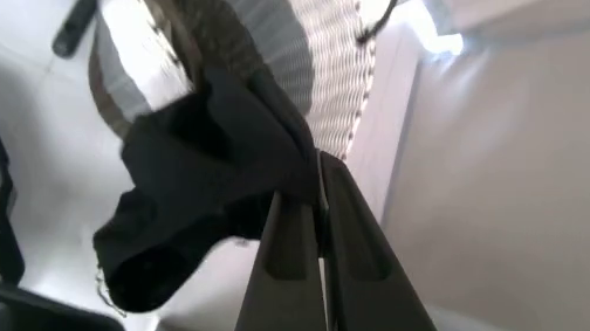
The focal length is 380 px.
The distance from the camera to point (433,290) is 98.0 centimeters.
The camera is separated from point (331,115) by 59.9 centimeters.
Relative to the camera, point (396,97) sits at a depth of 123.1 centimeters.
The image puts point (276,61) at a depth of 74.7 centimeters.
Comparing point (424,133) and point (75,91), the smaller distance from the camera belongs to point (75,91).
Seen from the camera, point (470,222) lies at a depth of 97.8 centimeters.
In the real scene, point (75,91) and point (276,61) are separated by 40.8 centimeters, point to point.
